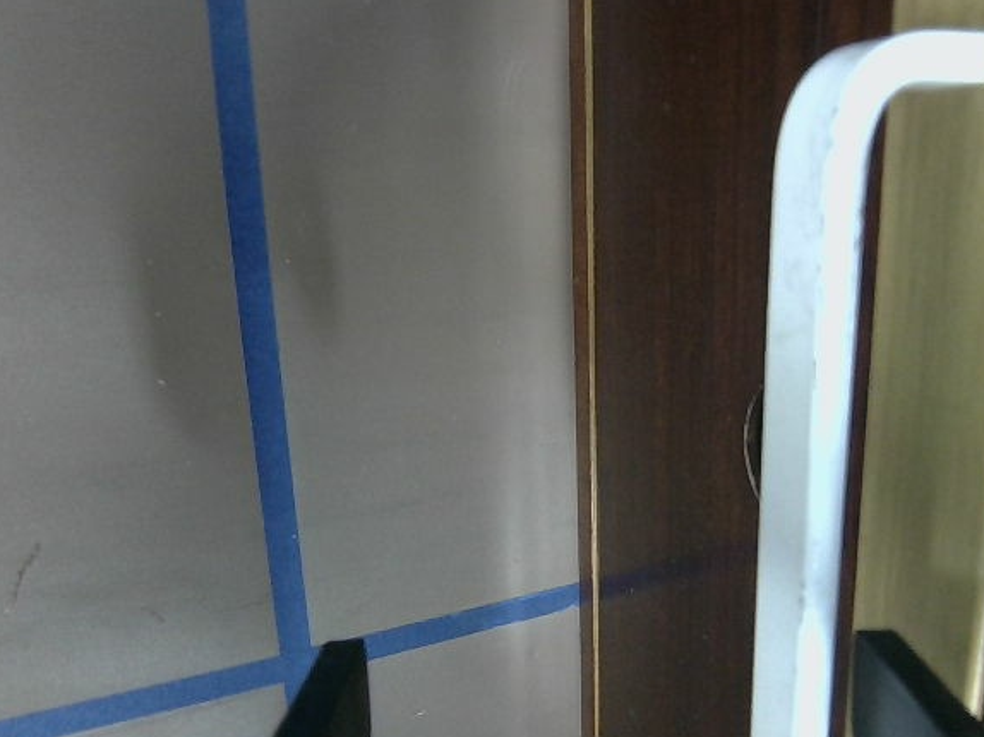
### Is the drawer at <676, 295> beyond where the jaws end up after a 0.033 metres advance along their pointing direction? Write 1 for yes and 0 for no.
1

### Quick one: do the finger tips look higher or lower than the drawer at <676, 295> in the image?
lower

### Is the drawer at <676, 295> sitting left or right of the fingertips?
right

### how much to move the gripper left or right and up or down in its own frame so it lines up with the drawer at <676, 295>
0.024 metres to the right / 0.070 metres up

